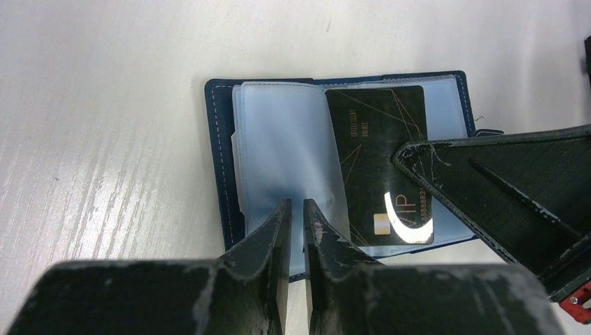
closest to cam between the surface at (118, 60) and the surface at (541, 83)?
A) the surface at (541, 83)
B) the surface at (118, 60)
B) the surface at (118, 60)
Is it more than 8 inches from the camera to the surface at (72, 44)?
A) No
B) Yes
A) No
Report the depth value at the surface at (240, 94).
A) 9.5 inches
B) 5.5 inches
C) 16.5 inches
B) 5.5 inches
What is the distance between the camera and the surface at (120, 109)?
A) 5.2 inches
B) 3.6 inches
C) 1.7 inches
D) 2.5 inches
A) 5.2 inches
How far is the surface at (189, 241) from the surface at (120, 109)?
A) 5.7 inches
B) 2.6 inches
B) 2.6 inches
